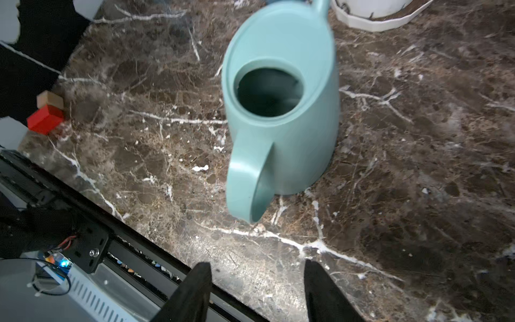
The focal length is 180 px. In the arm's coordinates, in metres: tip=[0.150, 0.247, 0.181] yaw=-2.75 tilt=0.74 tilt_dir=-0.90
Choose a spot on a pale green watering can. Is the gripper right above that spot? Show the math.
Pale green watering can: at (279, 70)
Where the gripper would land: (285, 234)
Gap right in the picture ≈ 0.014 m (as if seen from straight overhead; perspective puts the point's pixel left of the landing spot)
Gap up in the picture ≈ 0.122 m
Picture right, in the arm's axes = (cos(yaw), sin(yaw)) = (cos(-2.75), sin(-2.75)) = (-0.924, -0.382)
Picture up, in the arm's axes = (-sin(yaw), cos(yaw)) = (0.382, -0.924)
Move = gap right × picture right + gap up × picture up = 0.014 × (-0.924, -0.382) + 0.122 × (0.382, -0.924) = (0.034, -0.118) m
Target = tip + move = (0.150, 0.247) + (0.034, -0.118) = (0.184, 0.129) m
Length of the move = √(0.034² + (-0.118)²) = 0.123 m
Lined up (within 0.02 m)? 0.123 ≥ 0.02, so no
